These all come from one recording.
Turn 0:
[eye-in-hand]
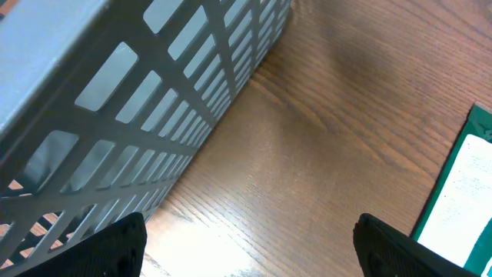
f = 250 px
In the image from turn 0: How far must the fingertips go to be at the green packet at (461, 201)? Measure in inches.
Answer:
11.7 inches
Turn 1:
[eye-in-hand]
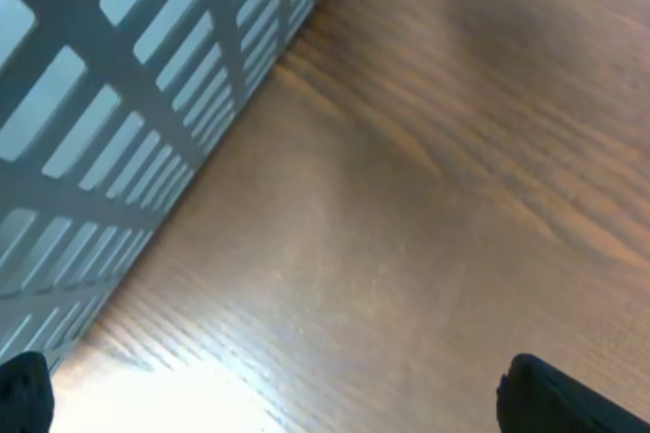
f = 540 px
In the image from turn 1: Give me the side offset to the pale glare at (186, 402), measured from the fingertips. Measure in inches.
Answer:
left by 1.9 inches
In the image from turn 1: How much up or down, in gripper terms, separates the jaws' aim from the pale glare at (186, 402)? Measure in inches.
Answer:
down by 6.5 inches
